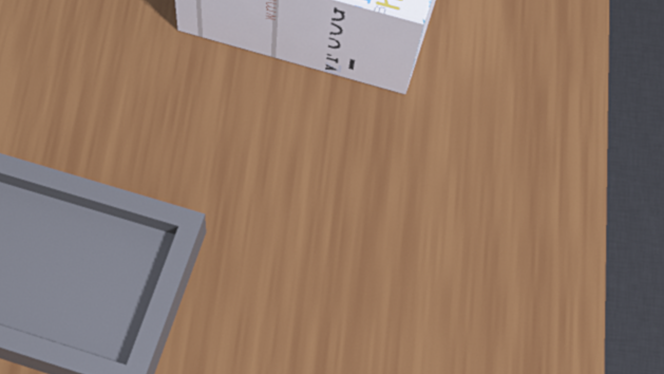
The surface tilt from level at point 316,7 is 90 deg.
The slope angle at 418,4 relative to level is 0 deg.
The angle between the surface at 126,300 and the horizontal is 0 deg.
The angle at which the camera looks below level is 64 deg.
